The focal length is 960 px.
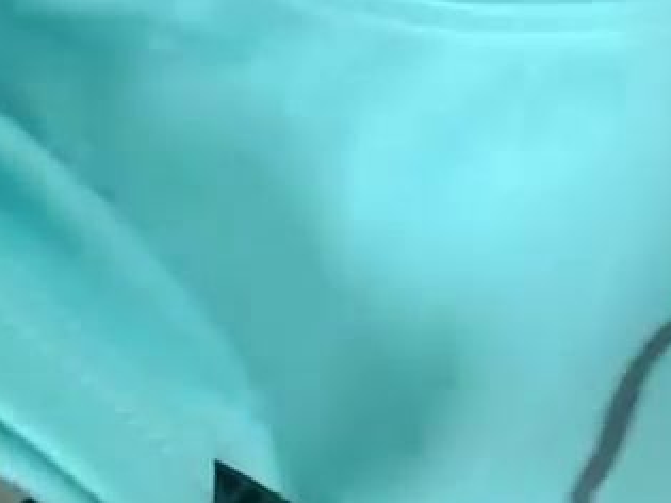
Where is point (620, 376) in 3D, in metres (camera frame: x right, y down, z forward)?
(0.043, 0.019, 0.151)

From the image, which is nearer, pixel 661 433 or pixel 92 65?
pixel 92 65

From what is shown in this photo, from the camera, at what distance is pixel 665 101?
0.141 meters

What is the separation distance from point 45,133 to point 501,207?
0.066 m

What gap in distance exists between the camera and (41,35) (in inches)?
5.12

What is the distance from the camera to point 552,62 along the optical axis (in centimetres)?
13.8

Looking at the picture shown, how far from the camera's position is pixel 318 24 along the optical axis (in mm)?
134

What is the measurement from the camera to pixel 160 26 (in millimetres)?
131

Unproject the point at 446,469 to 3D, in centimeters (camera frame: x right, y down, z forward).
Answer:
(1.7, 3.4, 15.1)

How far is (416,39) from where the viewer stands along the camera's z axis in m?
0.135

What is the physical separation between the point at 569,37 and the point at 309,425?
6.6 centimetres

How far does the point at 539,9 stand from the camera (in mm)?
136

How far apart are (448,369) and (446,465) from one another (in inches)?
0.63

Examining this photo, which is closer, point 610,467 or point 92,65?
point 92,65

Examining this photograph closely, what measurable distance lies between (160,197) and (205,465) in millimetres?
39

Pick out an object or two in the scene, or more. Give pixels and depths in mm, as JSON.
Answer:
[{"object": "teal shirt", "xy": [388, 237], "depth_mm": 141}]

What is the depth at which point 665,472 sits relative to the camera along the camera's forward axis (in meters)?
0.155
